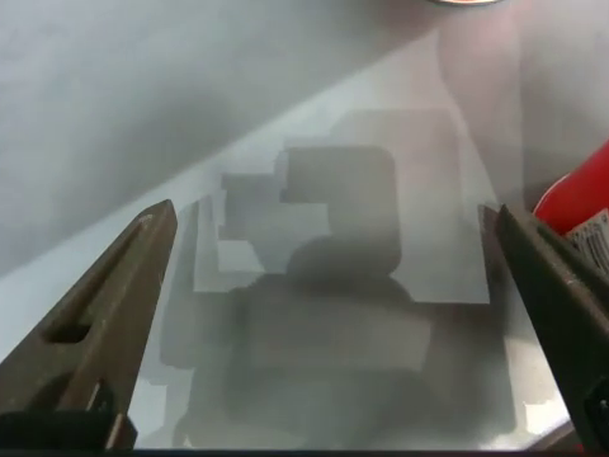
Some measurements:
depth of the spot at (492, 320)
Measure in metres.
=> The camera is 0.132 m from the spot at (492, 320).
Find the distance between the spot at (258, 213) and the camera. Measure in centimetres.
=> The camera is 15.6 cm from the spot at (258, 213).
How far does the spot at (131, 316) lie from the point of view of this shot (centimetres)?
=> Its depth is about 9.7 cm.
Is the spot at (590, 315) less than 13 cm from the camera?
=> Yes.
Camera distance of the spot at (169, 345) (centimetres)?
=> 14.4 cm or so.
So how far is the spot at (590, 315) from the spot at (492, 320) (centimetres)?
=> About 5.1 cm, straight-line.
